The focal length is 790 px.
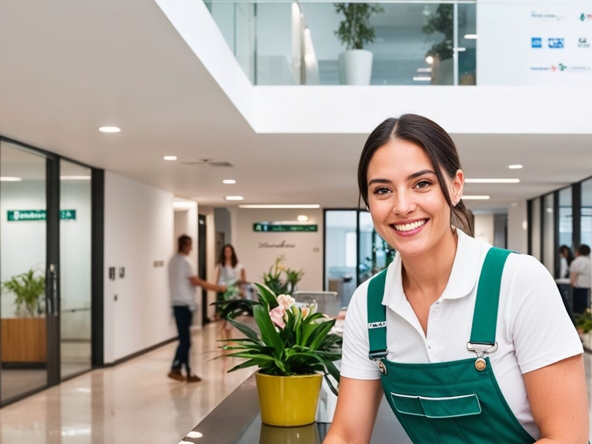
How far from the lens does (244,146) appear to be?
8.96 metres

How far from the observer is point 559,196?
14.3m

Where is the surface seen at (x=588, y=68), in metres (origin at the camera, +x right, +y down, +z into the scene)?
(3.17, -1.67, 8.45)

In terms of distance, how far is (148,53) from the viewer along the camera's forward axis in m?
4.94

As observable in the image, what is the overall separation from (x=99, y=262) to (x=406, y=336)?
9475 millimetres

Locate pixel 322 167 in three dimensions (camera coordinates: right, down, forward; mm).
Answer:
(376, -752, 11039)

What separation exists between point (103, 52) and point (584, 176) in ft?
30.3

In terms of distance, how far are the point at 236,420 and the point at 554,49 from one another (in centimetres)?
729

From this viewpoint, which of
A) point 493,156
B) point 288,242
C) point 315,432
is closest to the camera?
point 315,432

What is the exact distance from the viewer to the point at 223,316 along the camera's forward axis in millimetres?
2565

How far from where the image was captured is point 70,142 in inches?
329

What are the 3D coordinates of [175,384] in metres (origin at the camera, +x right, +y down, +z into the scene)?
(-1.34, 1.83, 8.86)

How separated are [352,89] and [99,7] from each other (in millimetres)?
4341

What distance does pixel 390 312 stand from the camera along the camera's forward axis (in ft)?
4.66

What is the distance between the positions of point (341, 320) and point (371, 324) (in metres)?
3.96

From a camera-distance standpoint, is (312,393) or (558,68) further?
(558,68)

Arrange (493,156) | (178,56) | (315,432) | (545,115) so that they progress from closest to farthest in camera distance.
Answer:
(315,432) < (178,56) < (545,115) < (493,156)

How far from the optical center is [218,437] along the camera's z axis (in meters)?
2.09

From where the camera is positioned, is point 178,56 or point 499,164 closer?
point 178,56

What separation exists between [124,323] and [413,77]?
5.57 meters

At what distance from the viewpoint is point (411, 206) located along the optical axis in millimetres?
1313

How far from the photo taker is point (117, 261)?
36.2 ft
